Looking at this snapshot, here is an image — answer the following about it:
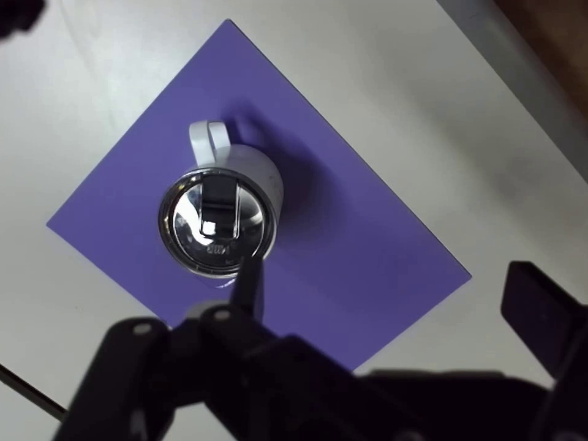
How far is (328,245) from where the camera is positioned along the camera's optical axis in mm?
439

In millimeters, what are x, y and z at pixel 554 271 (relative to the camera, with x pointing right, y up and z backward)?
(258, -51, -442)

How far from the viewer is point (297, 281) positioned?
0.453 meters

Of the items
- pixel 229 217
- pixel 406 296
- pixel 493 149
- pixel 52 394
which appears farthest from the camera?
pixel 52 394

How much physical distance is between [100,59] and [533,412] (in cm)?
41.1

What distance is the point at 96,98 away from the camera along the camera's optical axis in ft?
1.320

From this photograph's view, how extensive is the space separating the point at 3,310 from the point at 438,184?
46.5 centimetres

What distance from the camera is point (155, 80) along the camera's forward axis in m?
0.393

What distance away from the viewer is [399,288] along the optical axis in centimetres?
45.4

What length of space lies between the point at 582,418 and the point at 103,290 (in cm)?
46.6

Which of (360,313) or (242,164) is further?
(360,313)

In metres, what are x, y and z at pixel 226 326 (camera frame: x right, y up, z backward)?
(-0.017, -0.026, -0.111)

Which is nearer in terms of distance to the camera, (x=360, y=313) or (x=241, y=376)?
(x=241, y=376)

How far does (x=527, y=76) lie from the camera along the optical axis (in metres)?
0.381

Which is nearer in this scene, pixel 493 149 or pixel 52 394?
pixel 493 149

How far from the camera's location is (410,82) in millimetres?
385

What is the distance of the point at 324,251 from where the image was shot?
44.1cm

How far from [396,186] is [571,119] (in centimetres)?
16.3

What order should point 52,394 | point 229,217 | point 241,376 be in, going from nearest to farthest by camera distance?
1. point 241,376
2. point 229,217
3. point 52,394

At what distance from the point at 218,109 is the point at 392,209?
0.602 feet

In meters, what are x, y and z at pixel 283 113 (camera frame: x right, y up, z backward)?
(-0.009, 0.095, -0.396)

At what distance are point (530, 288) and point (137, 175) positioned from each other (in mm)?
363

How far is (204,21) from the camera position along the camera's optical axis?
1.227 feet
